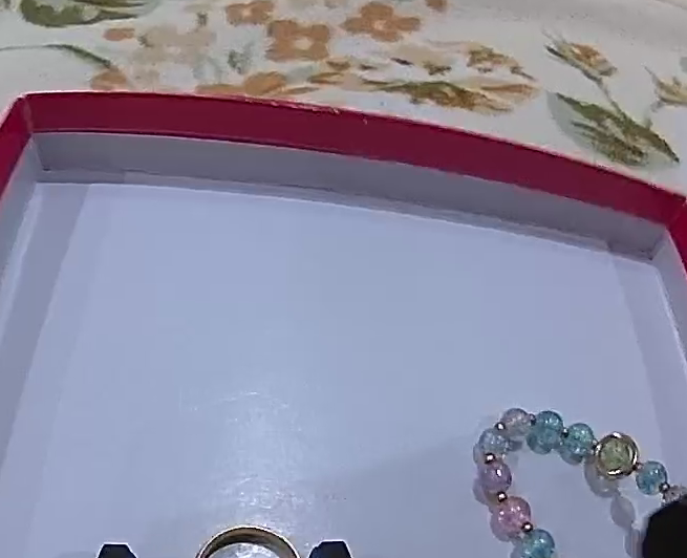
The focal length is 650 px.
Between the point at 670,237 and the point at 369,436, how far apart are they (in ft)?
0.433

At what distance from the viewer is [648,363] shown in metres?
0.182

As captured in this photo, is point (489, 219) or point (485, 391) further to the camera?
point (489, 219)

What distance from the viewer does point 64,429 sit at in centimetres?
13.2

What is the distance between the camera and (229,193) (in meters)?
0.188

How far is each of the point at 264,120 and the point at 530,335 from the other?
0.312 ft

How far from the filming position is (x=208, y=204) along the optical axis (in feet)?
0.604

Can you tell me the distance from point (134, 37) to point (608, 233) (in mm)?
210

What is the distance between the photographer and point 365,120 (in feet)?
0.602

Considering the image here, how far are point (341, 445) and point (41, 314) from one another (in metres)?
0.081

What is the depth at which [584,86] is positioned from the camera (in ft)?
0.952

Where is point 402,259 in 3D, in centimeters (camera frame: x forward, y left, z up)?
(18.5, -1.7, 0.6)

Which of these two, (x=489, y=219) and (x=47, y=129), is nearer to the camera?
(x=47, y=129)

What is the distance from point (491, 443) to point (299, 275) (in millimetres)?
66

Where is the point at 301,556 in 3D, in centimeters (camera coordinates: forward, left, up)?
(12.5, 0.8, -5.7)

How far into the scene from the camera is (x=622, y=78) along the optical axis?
30.6cm

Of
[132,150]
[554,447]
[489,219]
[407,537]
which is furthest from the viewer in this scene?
[489,219]

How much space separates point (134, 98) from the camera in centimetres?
17.1

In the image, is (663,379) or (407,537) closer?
(407,537)

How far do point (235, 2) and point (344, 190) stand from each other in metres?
0.153

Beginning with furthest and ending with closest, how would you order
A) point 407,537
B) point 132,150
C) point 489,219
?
1. point 489,219
2. point 132,150
3. point 407,537

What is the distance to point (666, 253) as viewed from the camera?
8.01 inches

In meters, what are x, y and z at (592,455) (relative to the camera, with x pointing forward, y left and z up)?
(0.157, -0.067, -0.043)
